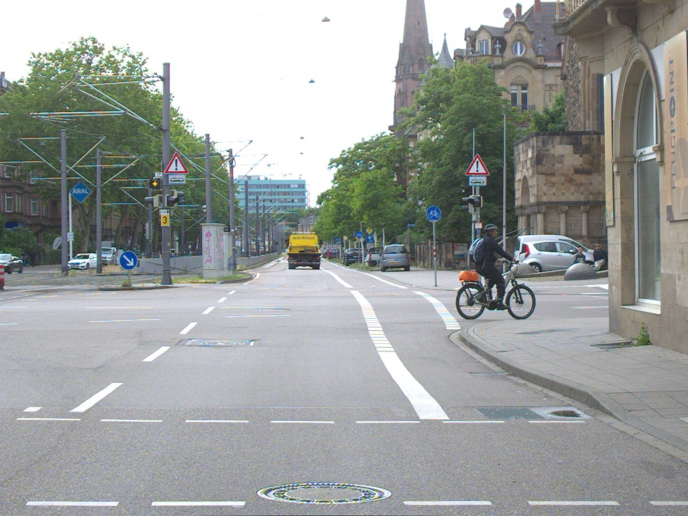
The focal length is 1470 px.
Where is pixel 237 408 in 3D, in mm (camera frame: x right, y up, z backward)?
(-967, -1357, -13344)

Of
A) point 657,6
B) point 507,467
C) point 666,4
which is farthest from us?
point 657,6

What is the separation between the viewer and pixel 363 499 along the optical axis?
857 centimetres

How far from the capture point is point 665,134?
65.4 ft

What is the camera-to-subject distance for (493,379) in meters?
16.9

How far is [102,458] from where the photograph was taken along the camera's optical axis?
1009 cm

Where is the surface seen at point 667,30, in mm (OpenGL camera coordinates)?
(4131, 2886, -18882)

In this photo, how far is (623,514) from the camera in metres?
8.12

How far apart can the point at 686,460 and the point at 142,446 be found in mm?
3859

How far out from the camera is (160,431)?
11577 mm

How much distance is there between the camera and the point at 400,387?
15811 mm

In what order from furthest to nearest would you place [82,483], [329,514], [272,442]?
1. [272,442]
2. [82,483]
3. [329,514]

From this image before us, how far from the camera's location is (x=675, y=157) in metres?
18.5

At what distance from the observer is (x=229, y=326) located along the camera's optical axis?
26.4 metres

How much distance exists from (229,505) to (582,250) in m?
57.0

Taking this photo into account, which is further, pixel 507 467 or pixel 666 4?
pixel 666 4

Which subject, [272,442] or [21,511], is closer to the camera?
[21,511]

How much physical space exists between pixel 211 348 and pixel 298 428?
9.84 m

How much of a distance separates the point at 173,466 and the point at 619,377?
24.0 feet

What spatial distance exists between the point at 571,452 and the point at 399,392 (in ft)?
15.1

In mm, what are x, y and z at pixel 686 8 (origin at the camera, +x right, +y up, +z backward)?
(4131, 2985, -17821)

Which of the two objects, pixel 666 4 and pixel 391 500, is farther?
pixel 666 4

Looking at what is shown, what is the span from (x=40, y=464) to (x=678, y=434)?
5.00 meters
